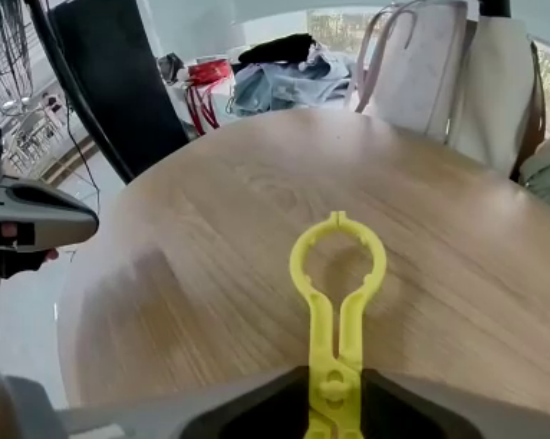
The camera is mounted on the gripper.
Input: How far into the scene is the surface at [387, 332], counting from the camera?
A: 0.069 m B: 0.262 m C: 0.108 m D: 0.168 m
Output: C
Input: Let me know how far beyond the yellow plastic opener at [331, 376] the surface at [397, 324] sits along the viewing direction.
A: 0.022 m B: 0.046 m C: 0.010 m D: 0.097 m
Output: A
Input: In the actual world, the surface at [526, 243] is how far from the yellow plastic opener at [331, 376]?
A: 0.359 m B: 1.071 m C: 0.620 m D: 0.208 m
Output: D
Input: With the surface at [293, 385] as zero, what's the depth of the surface at [434, 274]?
A: 0.088 m B: 0.025 m C: 0.013 m D: 0.046 m
Output: D
